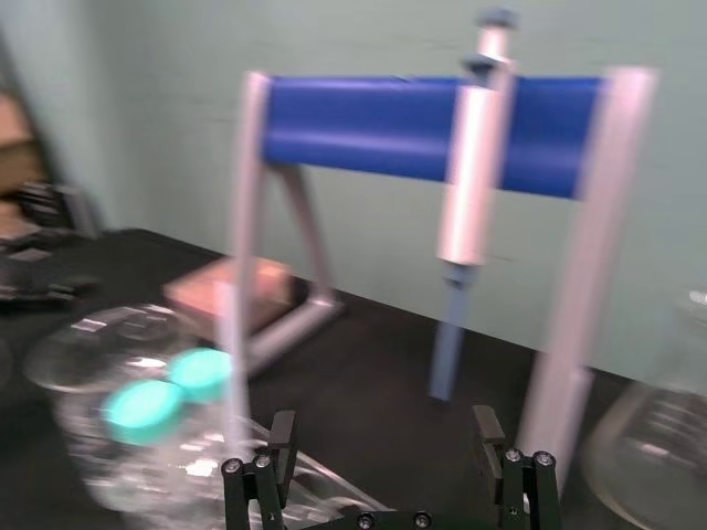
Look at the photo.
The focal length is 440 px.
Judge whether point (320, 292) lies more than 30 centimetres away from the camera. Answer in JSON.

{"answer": true}

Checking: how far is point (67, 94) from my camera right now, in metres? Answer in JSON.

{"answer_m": 1.362}

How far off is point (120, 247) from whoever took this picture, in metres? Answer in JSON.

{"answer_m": 0.749}

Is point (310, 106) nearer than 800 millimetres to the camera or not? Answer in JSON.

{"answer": true}

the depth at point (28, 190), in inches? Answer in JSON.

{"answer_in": 60.6}

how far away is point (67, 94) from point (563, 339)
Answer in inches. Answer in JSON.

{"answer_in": 64.2}

